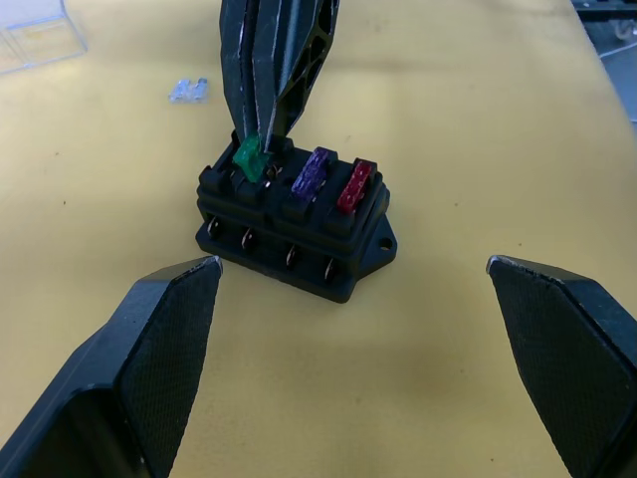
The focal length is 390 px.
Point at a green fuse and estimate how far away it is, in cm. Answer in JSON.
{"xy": [249, 158], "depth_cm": 12.7}
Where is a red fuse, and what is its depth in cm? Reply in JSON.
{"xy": [352, 193], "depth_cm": 12.7}
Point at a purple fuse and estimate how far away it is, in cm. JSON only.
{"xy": [313, 174], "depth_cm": 13.1}
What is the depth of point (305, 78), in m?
0.125
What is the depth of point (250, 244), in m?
0.146
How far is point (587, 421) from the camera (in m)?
0.066
